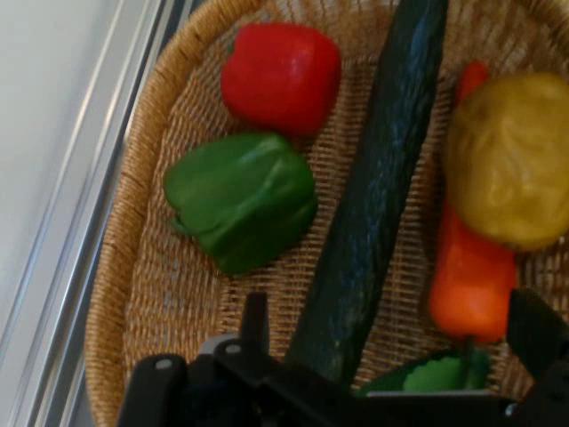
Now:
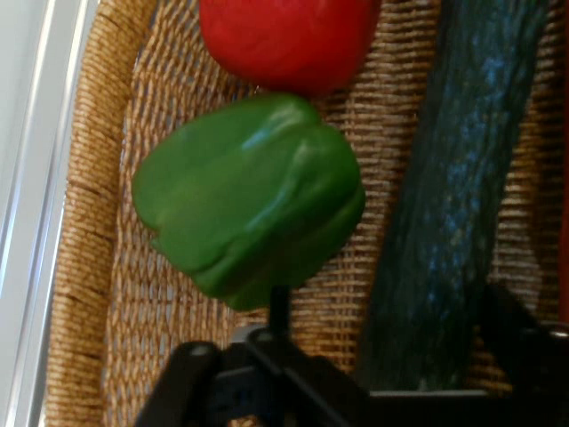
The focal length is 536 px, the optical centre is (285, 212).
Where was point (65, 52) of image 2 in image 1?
[107, 97]
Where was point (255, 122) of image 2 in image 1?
[250, 146]
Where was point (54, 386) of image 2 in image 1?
[96, 303]
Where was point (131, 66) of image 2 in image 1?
[170, 106]
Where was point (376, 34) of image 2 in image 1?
[336, 104]
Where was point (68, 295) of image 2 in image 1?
[112, 245]
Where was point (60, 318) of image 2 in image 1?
[106, 259]
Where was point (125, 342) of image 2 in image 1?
[143, 288]
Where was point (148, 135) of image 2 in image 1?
[174, 152]
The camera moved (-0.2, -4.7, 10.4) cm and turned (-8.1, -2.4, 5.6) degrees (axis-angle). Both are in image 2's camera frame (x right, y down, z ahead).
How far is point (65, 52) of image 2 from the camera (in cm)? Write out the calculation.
Match in image 1: (107, 97)
Lens distortion: small
With the camera's turn undone = (107, 97) rotated by (8.1, 2.4, -5.6) degrees = (111, 35)
Shift in x = 111 − 65 = 46 px
Pixels from centre = 111 − 285 = -174 px
Depth = (focal length × move right − pixels from centre × move ahead) ÷ shift = (536 × (-0.2) − (-174) × 10.4) ÷ 46 = (-107.2 − (-1809.6)) ÷ 46 = 1702.4 ÷ 46 = 37.0 cm
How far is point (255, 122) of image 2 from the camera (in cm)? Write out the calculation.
Match in image 1: (250, 146)
Lens distortion: small
With the camera's turn undone = (250, 146) rotated by (8.1, 2.4, -5.6) degrees = (262, 70)
Shift in y = 70 − 122 = -52 px
Pixels from centre = 70 − 212 = -142 px
Depth = (focal length × move down − pixels from centre × move ahead) ÷ shift = (536 × (-4.7) − (-142) × 10.4) ÷ (-52) = (-2519.2 − (-1476.8)) ÷ (-52) = -1042.4 ÷ (-52) = 20.0 cm
